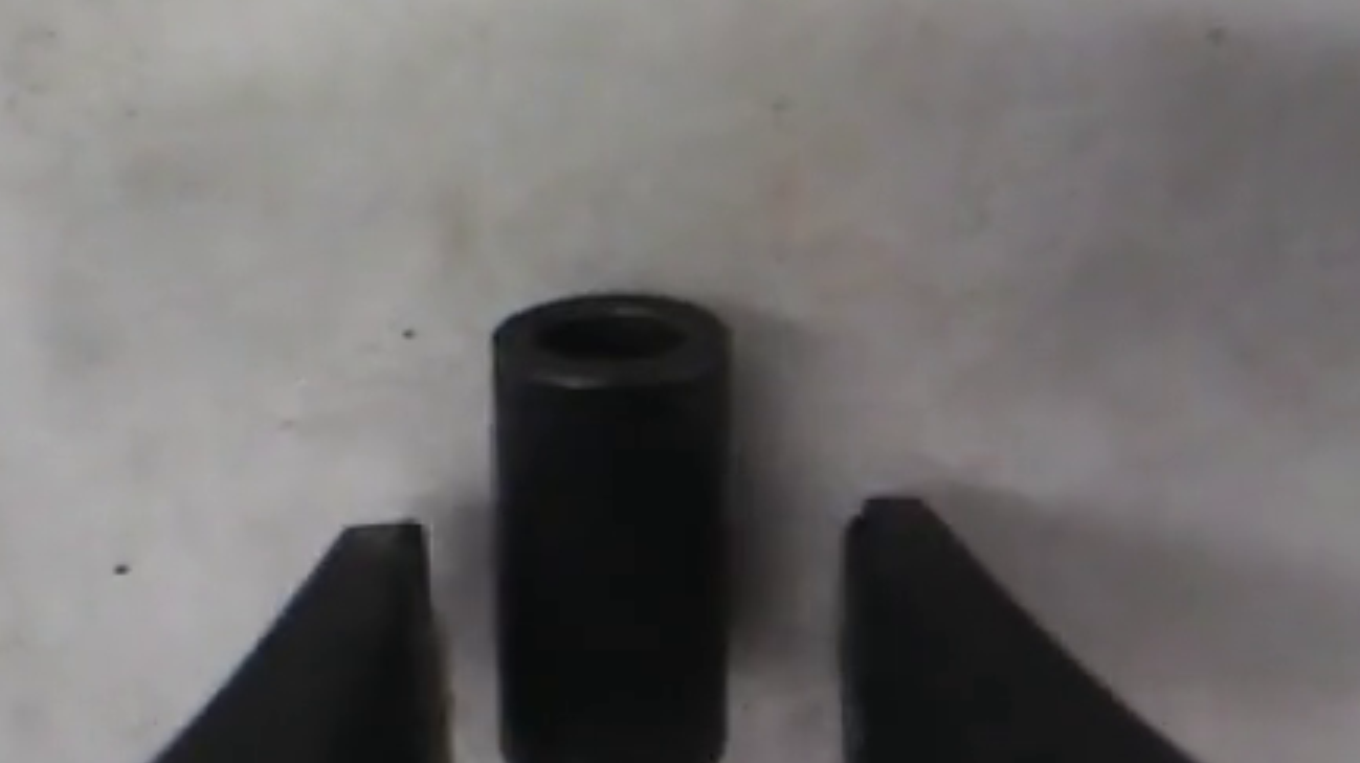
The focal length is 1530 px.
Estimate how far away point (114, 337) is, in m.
0.123
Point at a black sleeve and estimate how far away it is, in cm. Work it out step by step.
Pixel: (610, 535)
Opposite edges: (494, 551), (730, 551)
Apparent size = 730 − 494 = 236 px
Real size ≈ 1.6 cm
Distance from the camera = focal length × real size / apparent size = 1530 × 1.6 / 236 = 10.4 cm
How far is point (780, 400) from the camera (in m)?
0.118
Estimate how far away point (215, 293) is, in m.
0.121
